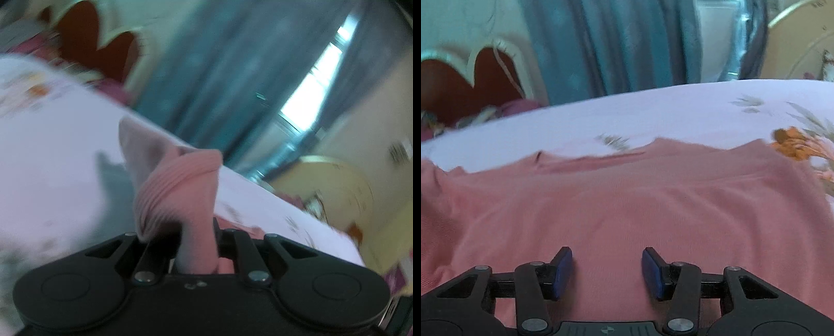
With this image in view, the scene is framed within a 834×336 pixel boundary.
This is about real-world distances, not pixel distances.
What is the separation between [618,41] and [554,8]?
36.1cm

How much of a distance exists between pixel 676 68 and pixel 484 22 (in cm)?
109.9

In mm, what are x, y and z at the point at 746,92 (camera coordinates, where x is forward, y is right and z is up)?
(388, 210, 135)

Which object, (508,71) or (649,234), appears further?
(508,71)

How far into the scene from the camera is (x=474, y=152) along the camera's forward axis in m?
0.398

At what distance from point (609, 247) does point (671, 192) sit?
0.070m

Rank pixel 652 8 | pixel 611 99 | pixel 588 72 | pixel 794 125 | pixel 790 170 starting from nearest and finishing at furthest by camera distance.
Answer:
pixel 790 170 → pixel 794 125 → pixel 611 99 → pixel 652 8 → pixel 588 72

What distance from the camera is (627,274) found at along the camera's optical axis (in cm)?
14.4

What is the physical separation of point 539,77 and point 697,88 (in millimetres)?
1110

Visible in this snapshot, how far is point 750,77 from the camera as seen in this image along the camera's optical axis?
1086mm

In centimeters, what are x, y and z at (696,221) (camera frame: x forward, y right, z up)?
(19.0, 5.5, -4.1)

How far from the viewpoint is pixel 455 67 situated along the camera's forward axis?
1.192 m

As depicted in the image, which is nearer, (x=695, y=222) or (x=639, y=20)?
(x=695, y=222)

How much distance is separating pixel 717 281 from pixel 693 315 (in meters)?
0.029

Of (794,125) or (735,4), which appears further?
(735,4)

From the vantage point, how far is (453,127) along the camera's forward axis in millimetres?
1229

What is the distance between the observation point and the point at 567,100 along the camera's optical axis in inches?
50.05

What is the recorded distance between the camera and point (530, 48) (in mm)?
1180

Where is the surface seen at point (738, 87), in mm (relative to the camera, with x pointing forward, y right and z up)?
(409, 206, 149)

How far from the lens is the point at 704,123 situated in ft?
1.106

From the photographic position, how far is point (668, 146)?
0.293 meters

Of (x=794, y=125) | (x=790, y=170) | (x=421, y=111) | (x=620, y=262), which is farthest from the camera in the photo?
(x=421, y=111)

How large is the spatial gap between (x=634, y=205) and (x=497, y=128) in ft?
1.354
